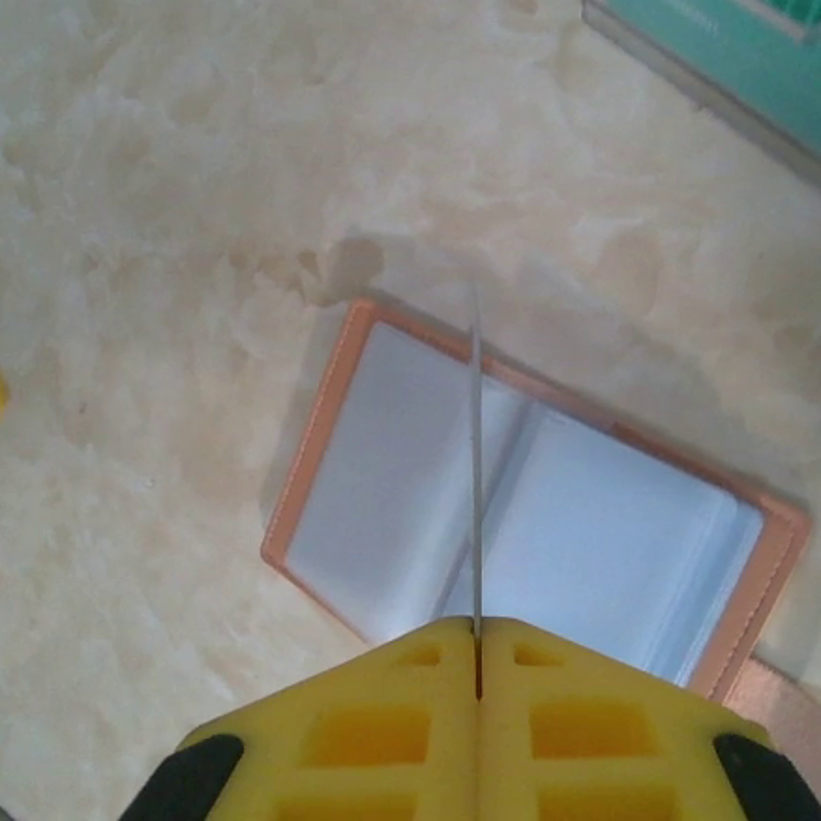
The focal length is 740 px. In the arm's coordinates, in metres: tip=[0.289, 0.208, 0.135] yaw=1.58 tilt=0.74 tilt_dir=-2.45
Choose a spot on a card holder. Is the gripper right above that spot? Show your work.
Card holder: pixel (628, 548)
Spot straight below the gripper: (692, 551)
Gap right in the image ≈ -0.017 m
Gap up in the image ≈ 0.000 m
Image right, in the arm's axes = (cos(yaw), sin(yaw)) = (cos(1.58), sin(1.58)) = (-0.009, 1.000)
Image up, in the arm's axes = (-sin(yaw), cos(yaw)) = (-1.000, -0.009)
Move = gap right * image right + gap up * image up = -0.017 * (-0.009, 1.000) + 0.000 * (-1.000, -0.009) = (0.000, -0.017) m
Target = tip + move = (0.289, 0.208) + (0.000, -0.017) = (0.289, 0.191) m
Length of the move = sqrt(0.000^2 + (-0.017)^2) = 0.017 m
Lined up (within 0.02 m)? 0.017 < 0.02, so yes
